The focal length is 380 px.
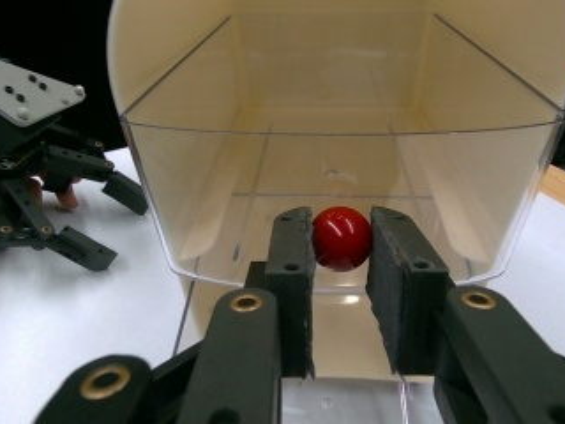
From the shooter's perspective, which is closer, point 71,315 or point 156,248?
point 71,315

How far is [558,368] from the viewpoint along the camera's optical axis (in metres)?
0.051

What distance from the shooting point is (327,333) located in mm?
221

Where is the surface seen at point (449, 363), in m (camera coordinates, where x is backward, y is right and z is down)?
(-0.069, 0.031, 0.028)

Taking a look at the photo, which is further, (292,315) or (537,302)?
(537,302)

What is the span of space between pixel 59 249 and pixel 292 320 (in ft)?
0.844

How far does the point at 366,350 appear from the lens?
0.691ft

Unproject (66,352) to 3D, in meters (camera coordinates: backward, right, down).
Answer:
(-0.244, -0.133, 0.087)

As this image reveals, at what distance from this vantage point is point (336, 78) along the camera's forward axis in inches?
10.62

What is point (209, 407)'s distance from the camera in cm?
4.9

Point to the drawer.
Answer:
(498,175)

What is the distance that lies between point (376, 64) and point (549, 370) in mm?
247

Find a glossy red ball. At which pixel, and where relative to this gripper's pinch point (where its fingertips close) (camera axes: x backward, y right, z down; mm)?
(341, 237), offset (16, -2, -2)

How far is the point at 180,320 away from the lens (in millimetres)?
258

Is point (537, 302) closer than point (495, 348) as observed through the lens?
No

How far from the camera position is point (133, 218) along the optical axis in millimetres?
351

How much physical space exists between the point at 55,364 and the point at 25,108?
0.514 ft

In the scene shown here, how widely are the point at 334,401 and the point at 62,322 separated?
0.609ft

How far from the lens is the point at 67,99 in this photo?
268 millimetres
